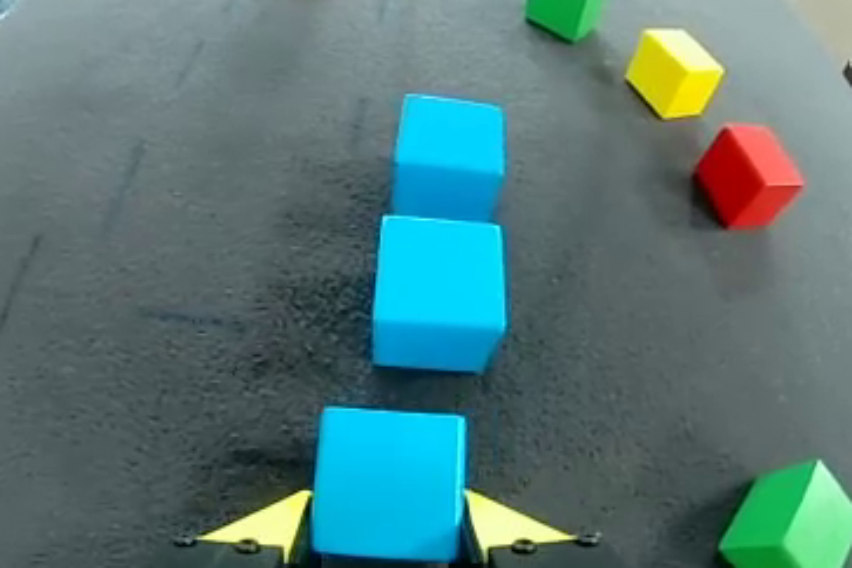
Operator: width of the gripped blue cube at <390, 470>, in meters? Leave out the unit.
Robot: 0.029
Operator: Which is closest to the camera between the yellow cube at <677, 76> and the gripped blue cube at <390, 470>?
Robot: gripped blue cube
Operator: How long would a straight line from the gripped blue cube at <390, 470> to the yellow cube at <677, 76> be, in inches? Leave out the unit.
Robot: 7.8
